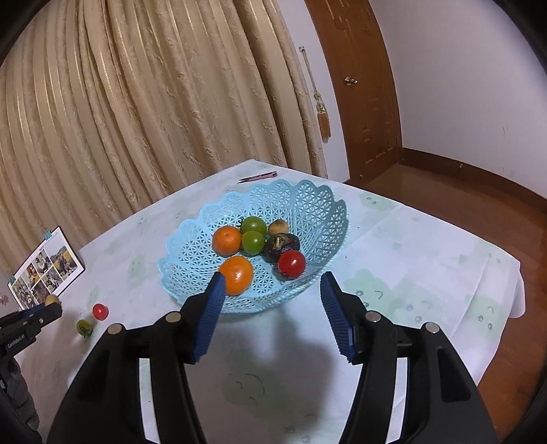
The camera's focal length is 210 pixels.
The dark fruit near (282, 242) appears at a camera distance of 22.8 centimeters.
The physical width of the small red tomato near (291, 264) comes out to 2.7 centimeters.
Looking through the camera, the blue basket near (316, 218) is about 25.4 centimeters away.
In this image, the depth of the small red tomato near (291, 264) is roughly 20.2 centimeters.
